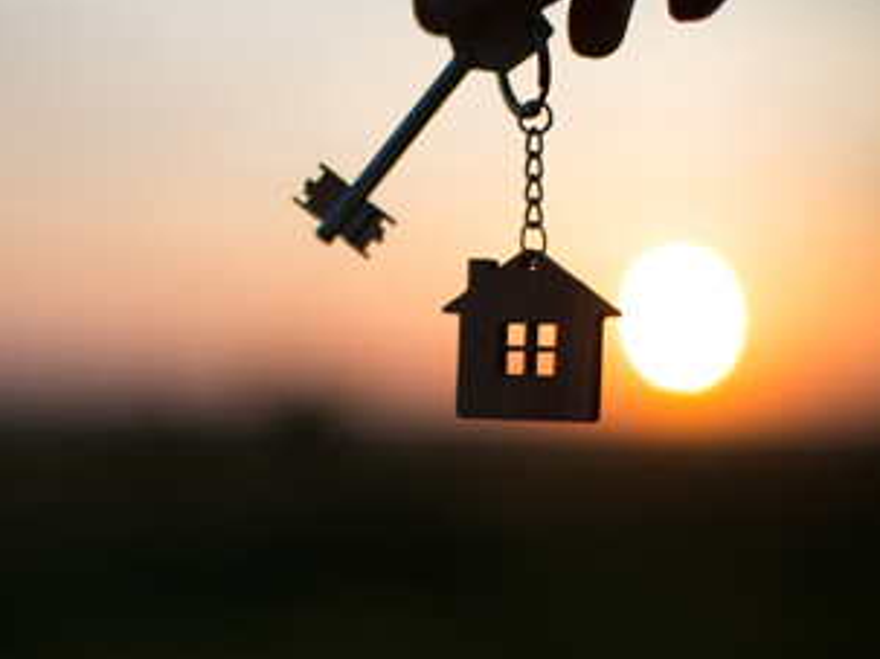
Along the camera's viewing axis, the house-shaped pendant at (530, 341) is forty centimetres out.
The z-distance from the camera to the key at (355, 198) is thirty-seven centimetres.
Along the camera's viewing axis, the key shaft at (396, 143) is thirty-seven centimetres out.
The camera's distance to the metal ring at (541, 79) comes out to thirty-seven centimetres.
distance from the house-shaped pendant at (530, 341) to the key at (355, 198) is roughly six centimetres
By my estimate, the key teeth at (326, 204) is thirty-nine centimetres from the camera.
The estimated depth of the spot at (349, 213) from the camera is thirty-eight centimetres.
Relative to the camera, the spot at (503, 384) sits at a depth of forty centimetres.
